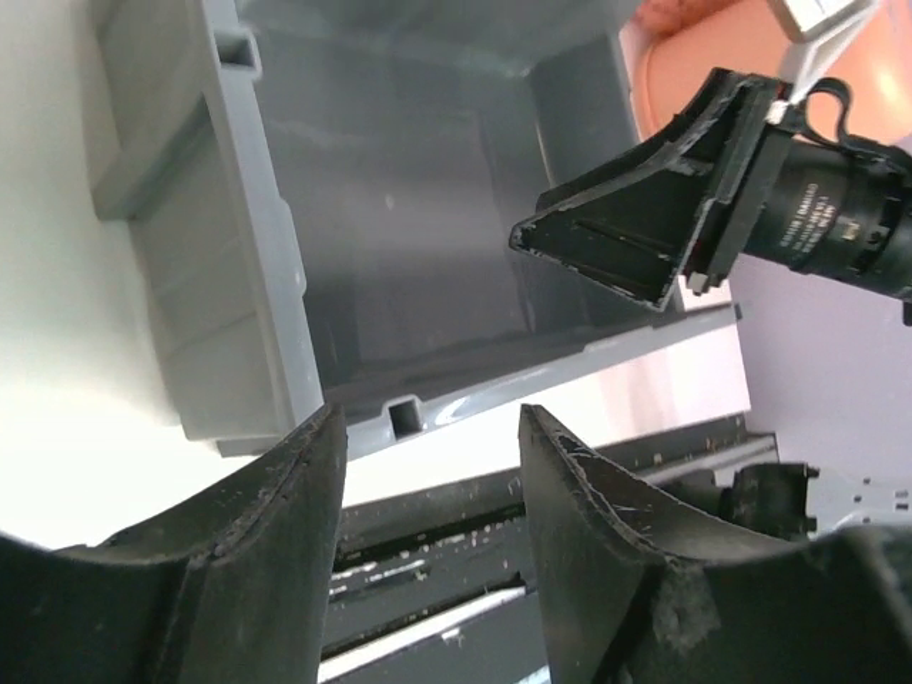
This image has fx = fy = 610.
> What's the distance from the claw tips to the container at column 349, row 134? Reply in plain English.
34.7 centimetres, roughly.
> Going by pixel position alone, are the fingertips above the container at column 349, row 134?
No.
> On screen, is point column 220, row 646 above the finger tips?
No.
